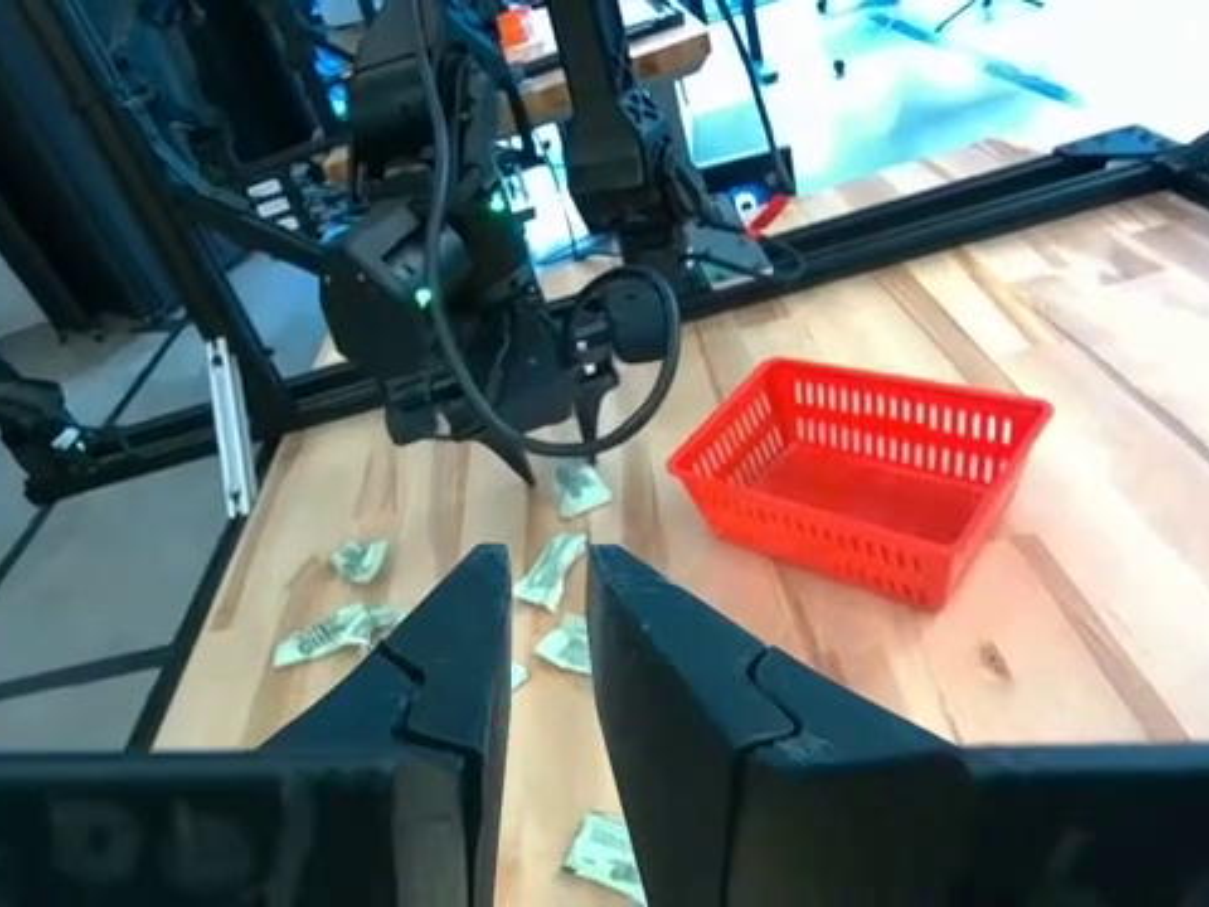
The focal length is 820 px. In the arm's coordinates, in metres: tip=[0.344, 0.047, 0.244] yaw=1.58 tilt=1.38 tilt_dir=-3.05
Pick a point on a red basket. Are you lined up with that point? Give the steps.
Red basket: pixel (847, 469)
Going straight down, the gripper lands: below the picture
Offset right in the picture ≈ 0.111 m
Offset up in the picture ≈ 0.310 m
Picture right, in the arm's axes = (cos(yaw), sin(yaw)) = (cos(1.58), sin(1.58)) = (-0.009, 1.000)
Picture up, in the arm's axes = (-sin(yaw), cos(yaw)) = (-1.000, -0.009)
Move = offset right · picture right + offset up · picture up = 0.111 · (-0.009, 1.000) + 0.310 · (-1.000, -0.009) = (-0.311, 0.108) m
Goal = tip + move = (0.344, 0.047) + (-0.311, 0.108) = (0.033, 0.155) m
Length of the move = √((-0.311)² + 0.108²) = 0.329 m
Lined up (within 0.02 m)? 0.329 ≥ 0.02, so no
